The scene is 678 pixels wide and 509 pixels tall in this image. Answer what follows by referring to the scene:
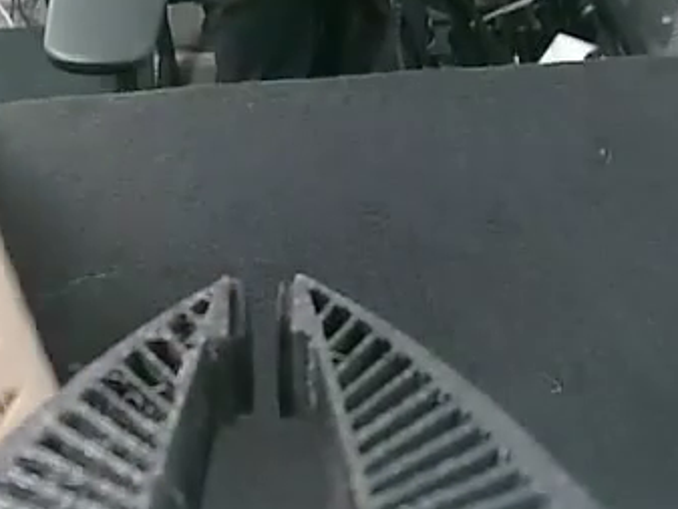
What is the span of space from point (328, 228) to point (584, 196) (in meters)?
0.089

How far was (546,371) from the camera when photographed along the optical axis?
273 millimetres

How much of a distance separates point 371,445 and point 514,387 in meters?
0.173

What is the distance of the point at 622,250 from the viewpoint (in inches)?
11.84

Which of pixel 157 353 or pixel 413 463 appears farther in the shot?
pixel 157 353

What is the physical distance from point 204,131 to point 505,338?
0.144m

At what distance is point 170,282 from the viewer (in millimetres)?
302

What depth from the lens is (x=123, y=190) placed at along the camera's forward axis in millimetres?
332

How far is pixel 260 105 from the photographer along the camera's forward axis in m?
0.358

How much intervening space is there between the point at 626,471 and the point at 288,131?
0.171m

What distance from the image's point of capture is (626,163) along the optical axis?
326 mm

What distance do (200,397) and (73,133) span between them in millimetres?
263

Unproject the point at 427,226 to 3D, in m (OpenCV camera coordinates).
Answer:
(0.030, -0.010, 0.312)

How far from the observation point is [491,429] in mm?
103

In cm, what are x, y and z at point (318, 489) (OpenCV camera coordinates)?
(-0.6, 6.3, 25.2)

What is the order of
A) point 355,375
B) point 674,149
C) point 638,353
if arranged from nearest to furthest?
point 355,375
point 638,353
point 674,149

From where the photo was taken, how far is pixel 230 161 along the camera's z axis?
0.338 m

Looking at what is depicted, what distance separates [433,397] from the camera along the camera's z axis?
0.110 m

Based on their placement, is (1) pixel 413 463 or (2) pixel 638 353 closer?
(1) pixel 413 463

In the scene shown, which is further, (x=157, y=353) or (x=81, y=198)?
(x=81, y=198)

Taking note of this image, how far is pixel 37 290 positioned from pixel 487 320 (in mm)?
148

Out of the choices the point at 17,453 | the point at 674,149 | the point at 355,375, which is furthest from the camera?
the point at 674,149

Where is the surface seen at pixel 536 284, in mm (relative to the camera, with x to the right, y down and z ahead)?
(63, 9, 293)
